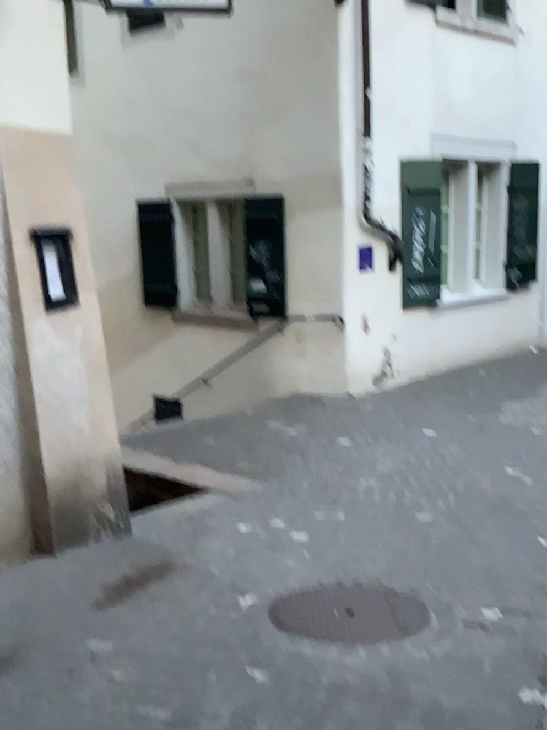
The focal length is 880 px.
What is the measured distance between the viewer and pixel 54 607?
12.6 ft

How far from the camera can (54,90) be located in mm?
4942

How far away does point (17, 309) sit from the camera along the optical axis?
177 inches

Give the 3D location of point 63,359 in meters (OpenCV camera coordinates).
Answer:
(-1.16, -0.03, 4.86)

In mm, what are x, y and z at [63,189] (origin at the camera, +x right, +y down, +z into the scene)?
(-1183, -983, 4958)

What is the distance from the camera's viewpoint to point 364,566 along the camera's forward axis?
458 centimetres

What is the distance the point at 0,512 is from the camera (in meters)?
4.40

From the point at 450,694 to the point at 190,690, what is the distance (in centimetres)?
92

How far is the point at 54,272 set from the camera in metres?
4.83

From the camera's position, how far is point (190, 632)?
11.9 ft

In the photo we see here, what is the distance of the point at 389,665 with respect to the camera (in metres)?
3.34

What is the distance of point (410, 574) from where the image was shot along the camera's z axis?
444cm

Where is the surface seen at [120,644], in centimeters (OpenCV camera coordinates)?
(-60, 109, 345)
